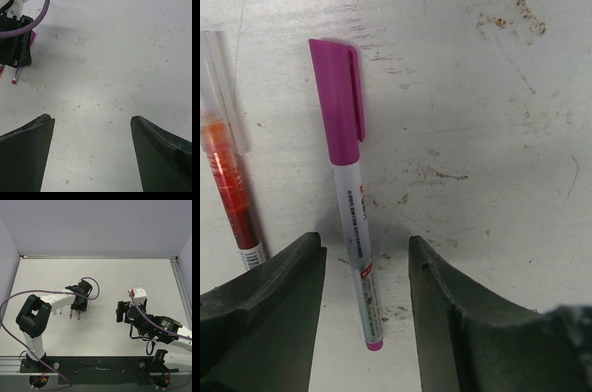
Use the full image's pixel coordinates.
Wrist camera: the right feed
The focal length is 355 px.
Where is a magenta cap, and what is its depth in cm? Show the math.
Location: (340, 110)
Edges: (332, 42), (353, 163)
Apparent size = √((353 - 332)² + (163 - 42)²) = 123 px
Physical size ≈ 4.0 cm
Distance = focal length · physical size / apparent size = 355 · 4.0 / 123 = 11.5 cm
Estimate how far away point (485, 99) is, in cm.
12.2
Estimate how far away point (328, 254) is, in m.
0.159
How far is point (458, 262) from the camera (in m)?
0.156
